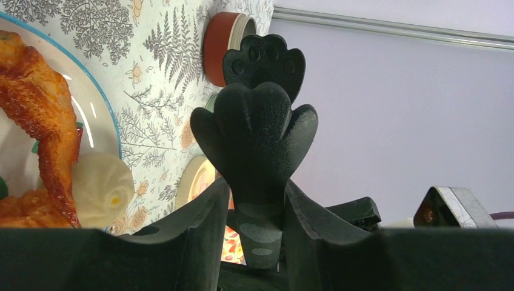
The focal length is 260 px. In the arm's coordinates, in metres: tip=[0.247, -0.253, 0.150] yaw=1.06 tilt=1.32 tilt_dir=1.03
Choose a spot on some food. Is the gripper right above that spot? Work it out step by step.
Food: pixel (34, 92)
Spot straight below the gripper: (80, 141)
Offset right in the picture ~ -0.004 m
Offset up in the picture ~ 0.044 m
Picture right, in the arm's axes = (cos(yaw), sin(yaw)) = (cos(1.06), sin(1.06)) = (0.489, 0.872)
Picture up, in the arm's axes = (-sin(yaw), cos(yaw)) = (-0.872, 0.489)
Move = offset right * picture right + offset up * picture up = -0.004 * (0.489, 0.872) + 0.044 * (-0.872, 0.489) = (-0.040, 0.018) m
New position = tip + move = (0.247, -0.253) + (-0.040, 0.018) = (0.207, -0.235) m
Length of the move = sqrt((-0.040)**2 + 0.018**2) = 0.044 m
Lined up (within 0.02 m)? 0.044 >= 0.02, so no
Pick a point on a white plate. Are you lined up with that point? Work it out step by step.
White plate: pixel (93, 110)
Spot straight below the gripper: (80, 141)
Offset right in the picture ~ 0.029 m
Offset up in the picture ~ -0.003 m
Picture right, in the arm's axes = (cos(yaw), sin(yaw)) = (cos(1.06), sin(1.06)) = (0.489, 0.872)
Picture up, in the arm's axes = (-sin(yaw), cos(yaw)) = (-0.872, 0.489)
Move = offset right * picture right + offset up * picture up = 0.029 * (0.489, 0.872) + (-0.003) * (-0.872, 0.489) = (0.017, 0.024) m
New position = tip + move = (0.247, -0.253) + (0.017, 0.024) = (0.264, -0.229) m
Length of the move = sqrt(0.017**2 + 0.024**2) = 0.029 m
Lined up (within 0.02 m)? 0.029 >= 0.02, so no
